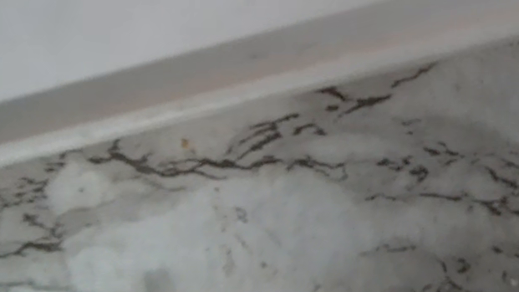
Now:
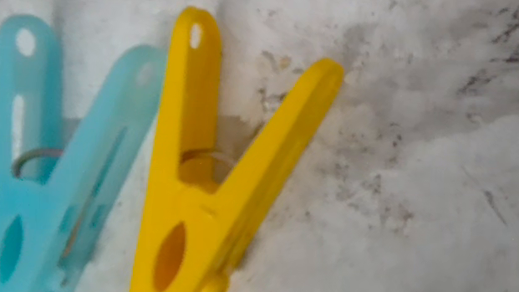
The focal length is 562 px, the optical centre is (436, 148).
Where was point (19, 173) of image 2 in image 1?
out of view
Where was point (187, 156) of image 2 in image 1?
out of view
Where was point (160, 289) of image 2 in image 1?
out of view
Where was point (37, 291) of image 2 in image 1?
out of view
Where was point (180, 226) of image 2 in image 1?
out of view
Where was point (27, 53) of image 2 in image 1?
out of view
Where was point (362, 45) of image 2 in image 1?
out of view
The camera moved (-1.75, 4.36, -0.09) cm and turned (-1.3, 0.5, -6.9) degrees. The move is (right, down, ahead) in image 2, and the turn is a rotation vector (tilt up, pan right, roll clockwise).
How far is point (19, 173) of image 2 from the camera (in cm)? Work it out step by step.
Match in image 1: out of view, so can't triangulate
Depth ≈ 10.3 cm
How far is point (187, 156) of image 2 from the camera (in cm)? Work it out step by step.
Match in image 1: out of view, so can't triangulate
Depth ≈ 9.9 cm
